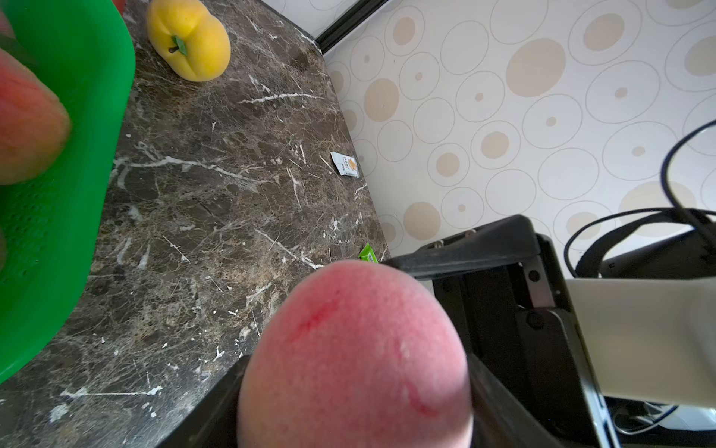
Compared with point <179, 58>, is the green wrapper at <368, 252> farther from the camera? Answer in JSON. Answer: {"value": true}
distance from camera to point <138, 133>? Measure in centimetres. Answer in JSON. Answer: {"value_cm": 26.3}
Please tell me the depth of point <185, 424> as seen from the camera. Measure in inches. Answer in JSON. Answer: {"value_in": 2.5}
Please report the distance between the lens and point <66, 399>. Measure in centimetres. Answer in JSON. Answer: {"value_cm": 17.9}
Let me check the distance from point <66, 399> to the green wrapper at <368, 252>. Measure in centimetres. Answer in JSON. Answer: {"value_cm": 46.4}
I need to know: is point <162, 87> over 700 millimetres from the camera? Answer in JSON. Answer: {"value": false}
